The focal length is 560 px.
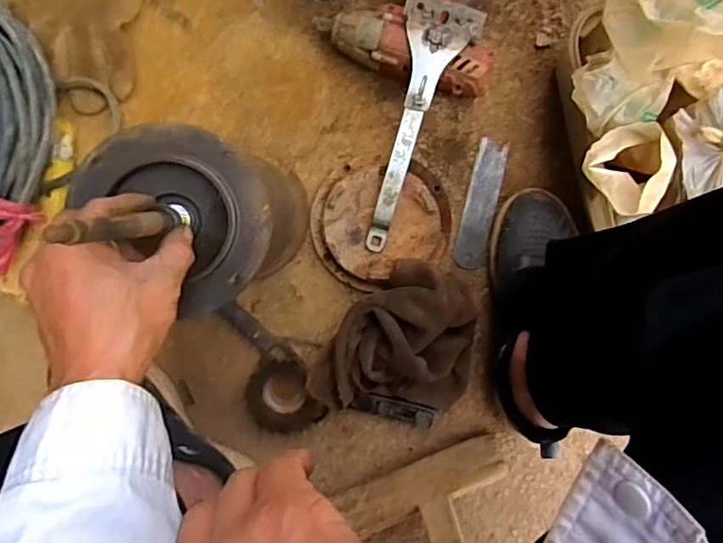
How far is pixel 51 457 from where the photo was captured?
327mm

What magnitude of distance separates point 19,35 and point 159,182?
25.8 centimetres

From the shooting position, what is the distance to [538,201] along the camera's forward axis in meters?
0.587

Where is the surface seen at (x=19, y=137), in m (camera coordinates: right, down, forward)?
(-0.310, -0.127, 0.568)

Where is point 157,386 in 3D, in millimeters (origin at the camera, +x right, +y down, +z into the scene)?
(-210, 119, 653)

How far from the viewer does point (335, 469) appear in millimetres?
670

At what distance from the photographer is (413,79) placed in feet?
1.842

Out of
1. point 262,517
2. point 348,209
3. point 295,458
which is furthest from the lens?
point 348,209

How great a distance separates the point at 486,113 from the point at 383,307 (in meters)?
0.249

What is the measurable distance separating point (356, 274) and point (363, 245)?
33mm

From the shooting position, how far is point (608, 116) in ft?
1.551

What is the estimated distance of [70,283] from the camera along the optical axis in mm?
364

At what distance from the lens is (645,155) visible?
0.497 metres

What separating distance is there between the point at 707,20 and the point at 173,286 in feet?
1.494

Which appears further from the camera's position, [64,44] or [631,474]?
[64,44]

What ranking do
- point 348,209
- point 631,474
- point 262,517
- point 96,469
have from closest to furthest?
point 631,474
point 262,517
point 96,469
point 348,209

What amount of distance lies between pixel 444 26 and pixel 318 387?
393 millimetres

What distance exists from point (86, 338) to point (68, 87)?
380 mm

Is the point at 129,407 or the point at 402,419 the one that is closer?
the point at 129,407

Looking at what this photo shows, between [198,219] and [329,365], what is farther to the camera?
[329,365]

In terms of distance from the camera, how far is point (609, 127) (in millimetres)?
480

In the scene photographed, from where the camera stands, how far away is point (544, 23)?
60.3 cm

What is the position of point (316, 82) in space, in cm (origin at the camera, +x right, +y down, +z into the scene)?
(-4.7, -21.1, 62.4)
